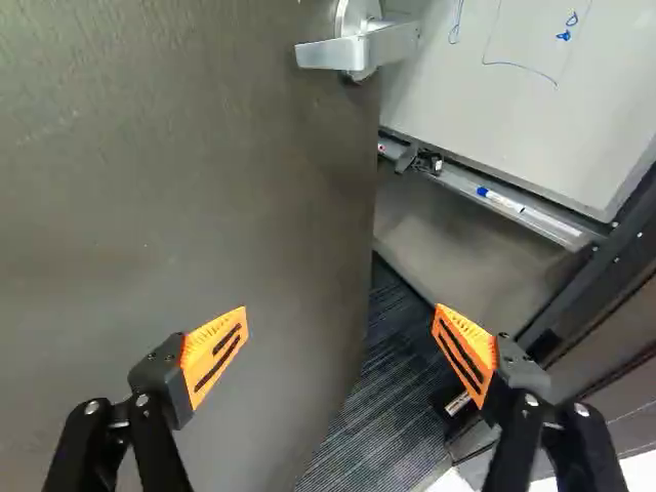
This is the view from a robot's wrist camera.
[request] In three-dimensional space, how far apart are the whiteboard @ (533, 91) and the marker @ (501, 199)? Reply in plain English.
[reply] Roughly 22.5 centimeters.
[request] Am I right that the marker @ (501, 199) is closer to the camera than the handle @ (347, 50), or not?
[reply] No.
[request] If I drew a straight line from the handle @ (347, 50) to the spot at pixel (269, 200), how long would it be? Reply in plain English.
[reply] Close to 14.0 centimeters.
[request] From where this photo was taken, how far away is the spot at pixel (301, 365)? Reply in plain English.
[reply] Close to 45.6 centimeters.
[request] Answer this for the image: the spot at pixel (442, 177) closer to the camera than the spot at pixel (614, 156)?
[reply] No.
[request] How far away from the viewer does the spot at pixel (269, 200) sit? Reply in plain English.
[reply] Close to 24.5 centimeters.
